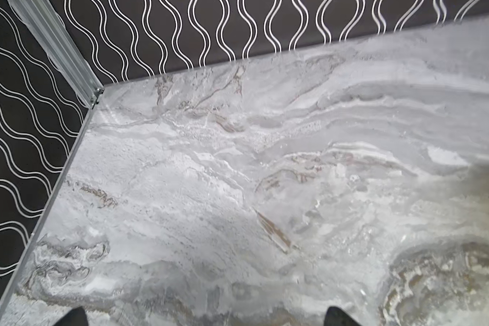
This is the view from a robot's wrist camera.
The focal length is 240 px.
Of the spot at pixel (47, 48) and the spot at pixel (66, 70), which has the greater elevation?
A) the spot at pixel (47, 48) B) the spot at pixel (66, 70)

A)

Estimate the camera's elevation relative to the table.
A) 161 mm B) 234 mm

B)

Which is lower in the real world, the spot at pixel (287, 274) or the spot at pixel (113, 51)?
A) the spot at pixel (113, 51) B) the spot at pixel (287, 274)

B)

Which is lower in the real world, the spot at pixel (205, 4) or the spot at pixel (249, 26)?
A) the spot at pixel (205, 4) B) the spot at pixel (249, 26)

B)

